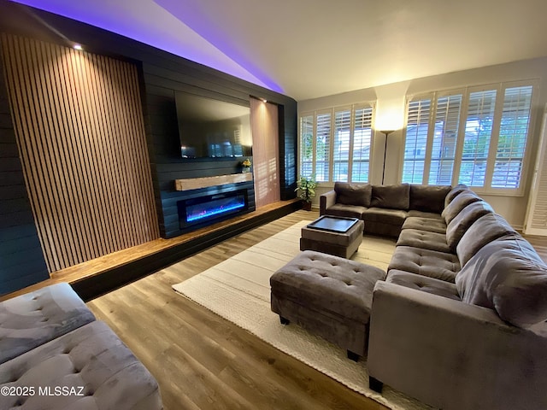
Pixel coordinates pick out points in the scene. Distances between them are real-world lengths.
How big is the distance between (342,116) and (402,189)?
92.3 inches

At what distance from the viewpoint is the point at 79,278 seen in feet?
7.32

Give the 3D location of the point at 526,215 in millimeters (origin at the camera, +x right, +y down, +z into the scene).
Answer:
(4103, 174, 3689)

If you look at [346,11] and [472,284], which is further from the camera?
[346,11]

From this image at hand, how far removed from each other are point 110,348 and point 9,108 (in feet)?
7.77

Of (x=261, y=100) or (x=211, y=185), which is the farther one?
(x=261, y=100)

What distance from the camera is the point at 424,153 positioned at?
4.41 m

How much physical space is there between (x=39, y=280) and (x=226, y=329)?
1969mm

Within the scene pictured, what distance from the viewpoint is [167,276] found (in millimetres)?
2701

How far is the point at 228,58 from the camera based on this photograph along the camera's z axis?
13.0ft

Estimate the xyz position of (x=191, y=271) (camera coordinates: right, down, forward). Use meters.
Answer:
(-1.01, 0.82, 2.80)

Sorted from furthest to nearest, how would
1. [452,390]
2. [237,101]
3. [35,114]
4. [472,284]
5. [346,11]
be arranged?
[237,101] > [346,11] > [35,114] > [472,284] > [452,390]

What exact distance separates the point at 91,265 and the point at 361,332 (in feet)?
9.22

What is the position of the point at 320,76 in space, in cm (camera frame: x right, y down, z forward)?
(93, -252, 445)

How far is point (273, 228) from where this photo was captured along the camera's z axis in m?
4.37

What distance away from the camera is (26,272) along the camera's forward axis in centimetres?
215

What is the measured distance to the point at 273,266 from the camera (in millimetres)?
2826

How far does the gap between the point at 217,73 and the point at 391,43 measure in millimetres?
2664

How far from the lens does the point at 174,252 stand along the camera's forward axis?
306 cm

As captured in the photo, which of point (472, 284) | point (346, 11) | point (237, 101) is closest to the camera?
point (472, 284)

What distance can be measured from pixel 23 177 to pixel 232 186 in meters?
2.65

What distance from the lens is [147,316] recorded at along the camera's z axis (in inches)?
79.0

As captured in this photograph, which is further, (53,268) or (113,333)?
(53,268)
